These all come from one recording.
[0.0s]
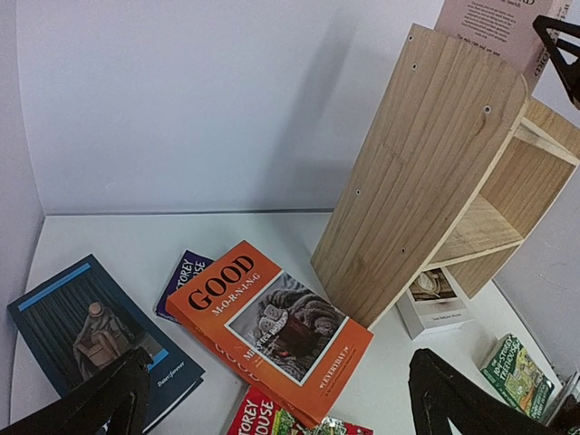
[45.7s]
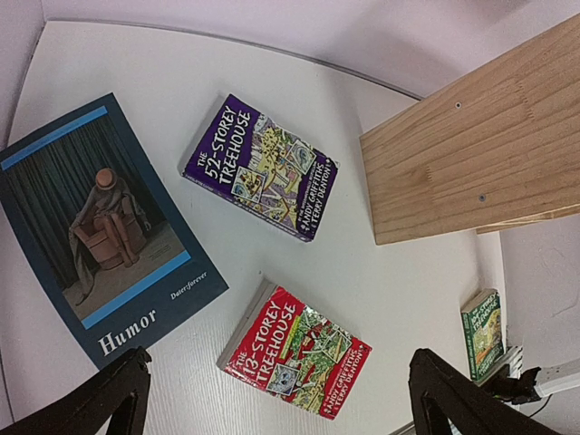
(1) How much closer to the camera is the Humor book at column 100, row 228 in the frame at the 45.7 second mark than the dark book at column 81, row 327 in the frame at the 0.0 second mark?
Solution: 62 millimeters
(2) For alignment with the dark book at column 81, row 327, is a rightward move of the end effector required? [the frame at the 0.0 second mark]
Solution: no
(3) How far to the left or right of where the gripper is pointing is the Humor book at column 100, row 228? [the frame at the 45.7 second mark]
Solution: 192 millimeters to the left
